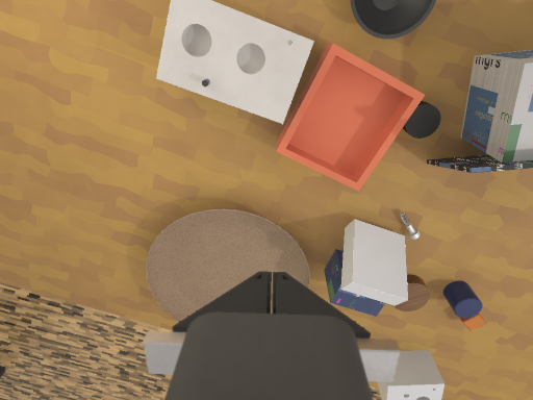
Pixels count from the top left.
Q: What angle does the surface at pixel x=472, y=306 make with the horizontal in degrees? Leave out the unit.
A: 0
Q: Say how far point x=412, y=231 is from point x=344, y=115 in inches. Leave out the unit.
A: 8
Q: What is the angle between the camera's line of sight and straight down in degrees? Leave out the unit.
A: 27
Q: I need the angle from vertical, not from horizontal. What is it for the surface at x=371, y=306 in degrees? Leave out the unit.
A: 90
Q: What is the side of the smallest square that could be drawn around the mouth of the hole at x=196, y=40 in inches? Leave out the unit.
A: 1
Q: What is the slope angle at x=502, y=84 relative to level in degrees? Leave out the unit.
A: 90
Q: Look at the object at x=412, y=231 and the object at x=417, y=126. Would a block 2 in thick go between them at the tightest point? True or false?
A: true
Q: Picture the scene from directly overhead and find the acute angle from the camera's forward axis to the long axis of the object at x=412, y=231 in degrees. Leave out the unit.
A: 38
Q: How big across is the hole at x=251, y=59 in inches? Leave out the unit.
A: 1
